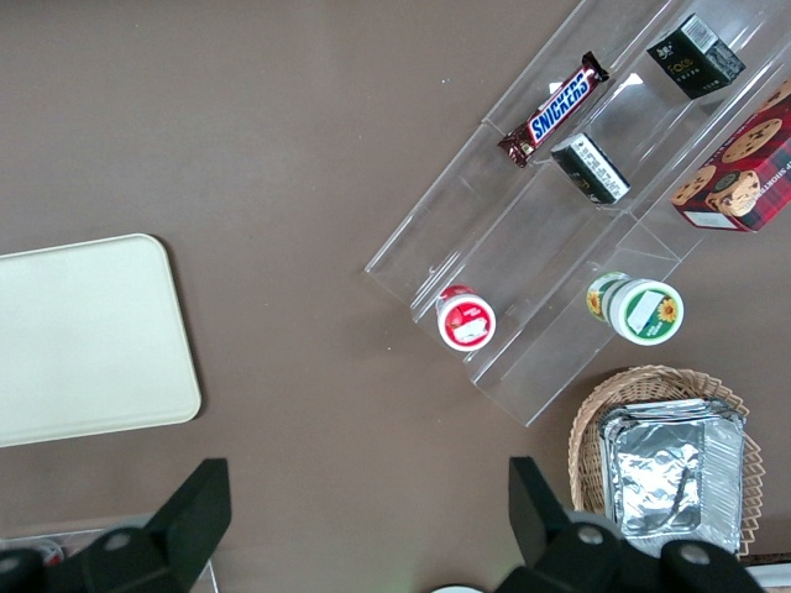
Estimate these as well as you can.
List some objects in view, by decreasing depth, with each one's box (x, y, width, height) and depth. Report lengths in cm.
1. woven wicker basket: [569, 366, 196, 190]; 62.6 cm
2. clear acrylic rack: [366, 0, 425, 425]; 60.7 cm
3. chocolate candy bar: [498, 52, 111, 115]; 47.1 cm
4. small black box: [551, 133, 79, 71]; 42.0 cm
5. white red container: [436, 285, 60, 67]; 41.6 cm
6. white green container: [587, 273, 96, 73]; 39.0 cm

